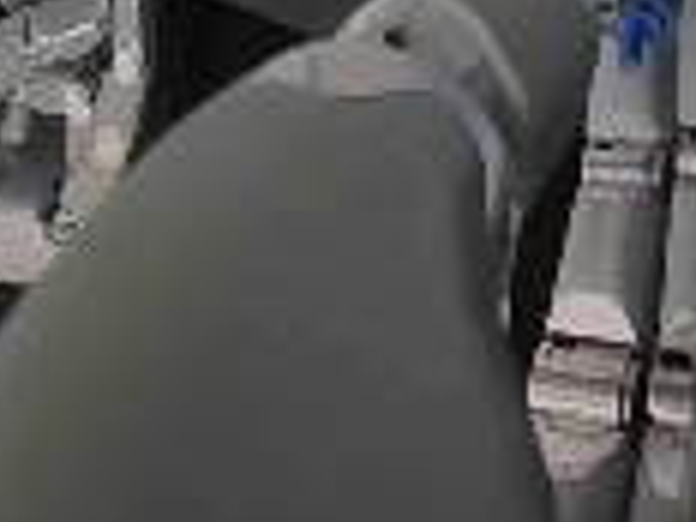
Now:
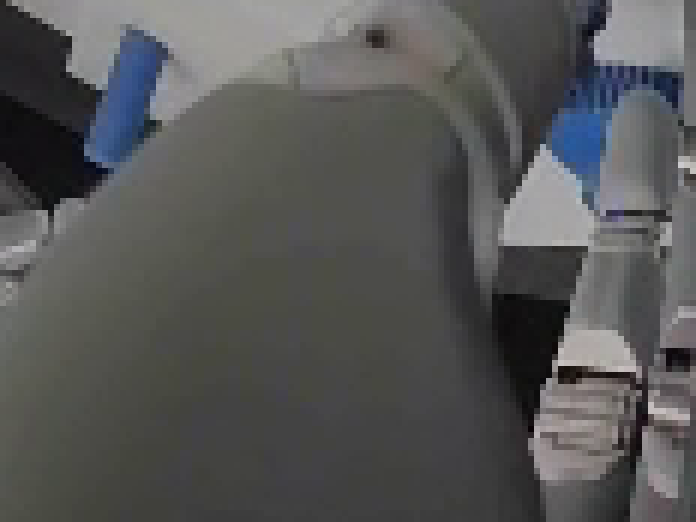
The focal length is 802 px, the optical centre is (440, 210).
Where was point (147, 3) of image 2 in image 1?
out of view
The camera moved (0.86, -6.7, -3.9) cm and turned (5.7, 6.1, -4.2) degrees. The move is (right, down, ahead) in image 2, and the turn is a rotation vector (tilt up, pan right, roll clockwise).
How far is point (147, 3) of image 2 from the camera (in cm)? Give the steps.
Same point in image 1: out of view, so can't triangulate
Depth ~ 22.6 cm
